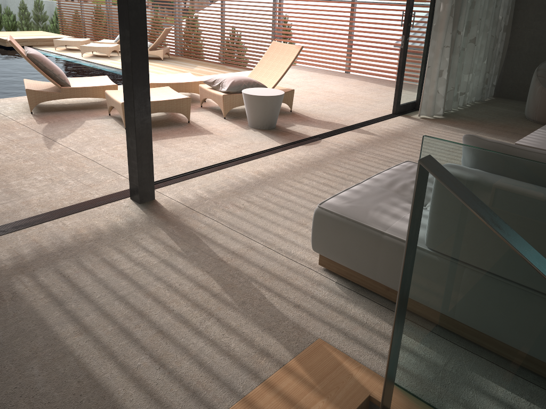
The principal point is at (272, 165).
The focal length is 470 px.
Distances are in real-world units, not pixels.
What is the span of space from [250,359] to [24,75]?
9.39 meters

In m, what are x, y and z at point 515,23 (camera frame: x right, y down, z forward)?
(3.68, -2.15, 7.16)

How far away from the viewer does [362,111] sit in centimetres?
630

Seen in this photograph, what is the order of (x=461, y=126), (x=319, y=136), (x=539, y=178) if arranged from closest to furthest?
(x=539, y=178) < (x=319, y=136) < (x=461, y=126)

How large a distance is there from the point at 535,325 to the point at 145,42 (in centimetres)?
252

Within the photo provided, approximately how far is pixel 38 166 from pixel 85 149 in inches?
20.1

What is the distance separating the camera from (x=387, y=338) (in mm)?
2038

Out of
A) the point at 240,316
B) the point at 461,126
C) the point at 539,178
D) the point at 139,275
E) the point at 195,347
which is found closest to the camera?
the point at 539,178

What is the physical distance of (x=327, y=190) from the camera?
3.59 m

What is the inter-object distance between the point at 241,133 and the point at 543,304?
3.90 m

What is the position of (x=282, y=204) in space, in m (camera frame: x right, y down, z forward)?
(0.07, 0.28, 3.31)

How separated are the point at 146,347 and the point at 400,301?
3.56ft

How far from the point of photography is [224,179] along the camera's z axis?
372cm

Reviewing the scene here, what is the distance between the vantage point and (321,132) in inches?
205

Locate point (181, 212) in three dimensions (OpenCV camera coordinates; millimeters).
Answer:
(-609, 316, 3118)

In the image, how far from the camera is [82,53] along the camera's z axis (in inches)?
482

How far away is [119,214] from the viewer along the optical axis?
10.0 feet

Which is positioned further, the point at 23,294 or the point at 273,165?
the point at 273,165

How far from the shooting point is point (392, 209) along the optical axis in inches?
93.3

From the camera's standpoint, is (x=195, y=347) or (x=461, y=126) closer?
(x=195, y=347)

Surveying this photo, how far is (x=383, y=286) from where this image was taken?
7.50 ft

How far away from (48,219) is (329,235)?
5.82 ft

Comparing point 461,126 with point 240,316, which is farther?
point 461,126
